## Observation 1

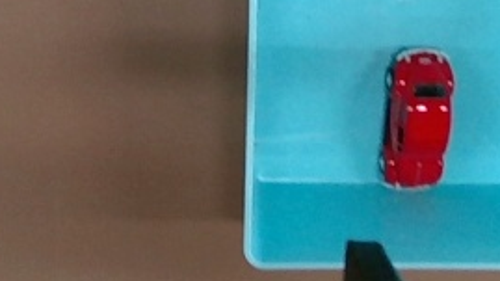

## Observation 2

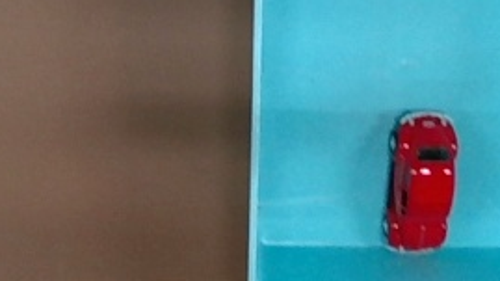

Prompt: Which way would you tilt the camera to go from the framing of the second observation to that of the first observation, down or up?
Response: down

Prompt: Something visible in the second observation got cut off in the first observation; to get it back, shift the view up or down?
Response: up

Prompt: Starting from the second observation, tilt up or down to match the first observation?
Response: down

